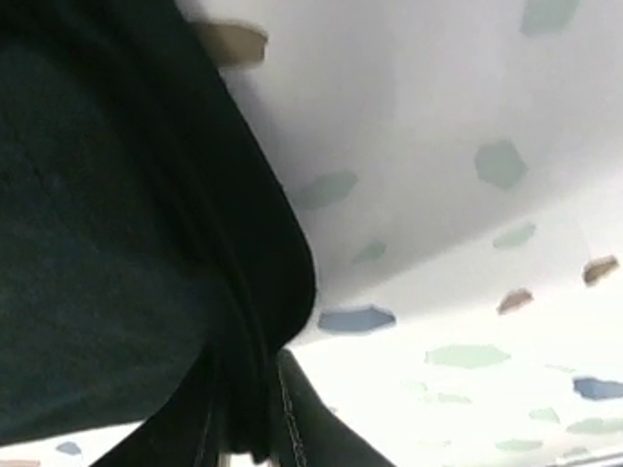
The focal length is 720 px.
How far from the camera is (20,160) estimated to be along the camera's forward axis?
100 mm

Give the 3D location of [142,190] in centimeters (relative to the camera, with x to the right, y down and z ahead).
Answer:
(-2.5, -0.6, 10.5)

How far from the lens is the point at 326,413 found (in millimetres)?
103

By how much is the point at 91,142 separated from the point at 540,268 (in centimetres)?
8.1

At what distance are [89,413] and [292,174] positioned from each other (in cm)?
9.7

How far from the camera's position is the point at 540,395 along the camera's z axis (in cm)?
18.2

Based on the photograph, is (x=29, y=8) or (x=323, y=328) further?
(x=323, y=328)

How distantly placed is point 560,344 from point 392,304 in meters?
0.043

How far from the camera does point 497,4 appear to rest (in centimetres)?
8.3

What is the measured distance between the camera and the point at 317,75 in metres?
0.091

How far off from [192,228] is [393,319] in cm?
5.3

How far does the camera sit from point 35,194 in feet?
0.346

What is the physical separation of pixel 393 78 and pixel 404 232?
0.034m

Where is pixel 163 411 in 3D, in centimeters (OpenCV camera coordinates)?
(-2.2, 2.6, 10.2)

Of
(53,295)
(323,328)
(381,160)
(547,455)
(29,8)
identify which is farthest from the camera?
(547,455)

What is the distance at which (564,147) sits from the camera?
103 millimetres

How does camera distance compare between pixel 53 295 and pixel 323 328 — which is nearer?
pixel 53 295

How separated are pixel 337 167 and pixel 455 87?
2.1cm

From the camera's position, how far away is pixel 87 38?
83 millimetres

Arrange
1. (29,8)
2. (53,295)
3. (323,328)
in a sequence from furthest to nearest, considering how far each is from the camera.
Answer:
(323,328) > (53,295) > (29,8)

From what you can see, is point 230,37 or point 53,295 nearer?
point 230,37

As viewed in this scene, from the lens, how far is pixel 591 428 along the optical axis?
0.203m

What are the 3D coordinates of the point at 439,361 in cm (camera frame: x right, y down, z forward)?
(2.9, 2.9, 16.3)
